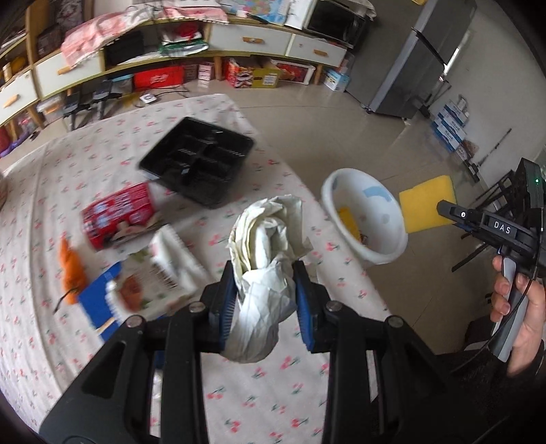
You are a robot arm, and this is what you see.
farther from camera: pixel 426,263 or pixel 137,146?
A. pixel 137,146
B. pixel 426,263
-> B.
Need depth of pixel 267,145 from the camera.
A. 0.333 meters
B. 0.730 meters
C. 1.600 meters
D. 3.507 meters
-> A.
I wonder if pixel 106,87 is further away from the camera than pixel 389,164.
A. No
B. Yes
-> A.
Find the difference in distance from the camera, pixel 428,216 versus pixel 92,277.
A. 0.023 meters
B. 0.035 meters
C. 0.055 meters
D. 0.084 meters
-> B.
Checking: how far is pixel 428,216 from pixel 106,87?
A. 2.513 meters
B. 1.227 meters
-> B.
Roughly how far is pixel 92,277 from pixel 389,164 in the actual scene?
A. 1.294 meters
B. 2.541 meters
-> A.
